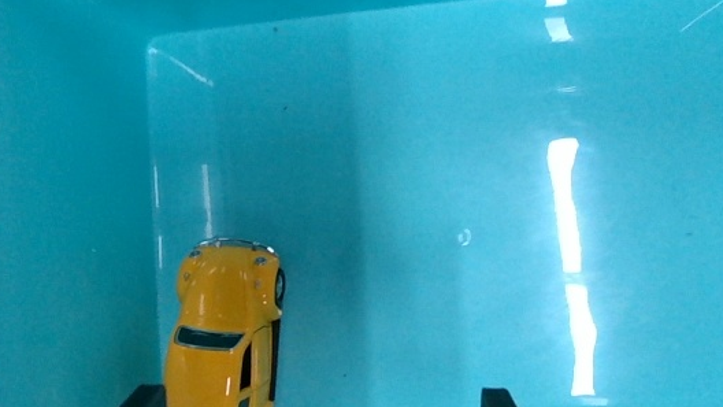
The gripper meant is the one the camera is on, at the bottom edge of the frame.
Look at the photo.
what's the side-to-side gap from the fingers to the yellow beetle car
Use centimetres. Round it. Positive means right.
-5
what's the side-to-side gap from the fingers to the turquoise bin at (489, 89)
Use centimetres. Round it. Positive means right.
+7
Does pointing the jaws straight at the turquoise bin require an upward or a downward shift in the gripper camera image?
up
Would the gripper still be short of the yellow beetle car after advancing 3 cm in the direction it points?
yes
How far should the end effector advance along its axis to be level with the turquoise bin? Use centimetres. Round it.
9
